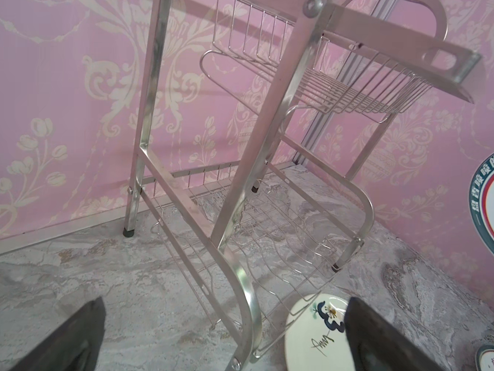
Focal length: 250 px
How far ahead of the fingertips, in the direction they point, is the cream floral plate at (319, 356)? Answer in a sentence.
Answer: The remaining forward travel before the fingers are even with the cream floral plate at (319, 356) is 12.4 centimetres.
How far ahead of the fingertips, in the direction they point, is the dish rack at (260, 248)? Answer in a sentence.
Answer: The remaining forward travel before the fingers are even with the dish rack at (260, 248) is 28.3 centimetres.
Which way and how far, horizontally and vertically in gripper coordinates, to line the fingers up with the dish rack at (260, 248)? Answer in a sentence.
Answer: The gripper should go 7.0 centimetres to the right and 23.5 centimetres down.
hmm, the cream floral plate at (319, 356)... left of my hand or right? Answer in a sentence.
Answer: Horizontally, the cream floral plate at (319, 356) is offset from the gripper to the right.
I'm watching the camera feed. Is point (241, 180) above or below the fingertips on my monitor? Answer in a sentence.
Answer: In the photo, point (241, 180) is above the fingertips.
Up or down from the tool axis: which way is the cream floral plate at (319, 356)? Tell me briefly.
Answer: Move down.
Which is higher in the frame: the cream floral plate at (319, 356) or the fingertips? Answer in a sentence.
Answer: The fingertips are higher in the frame.
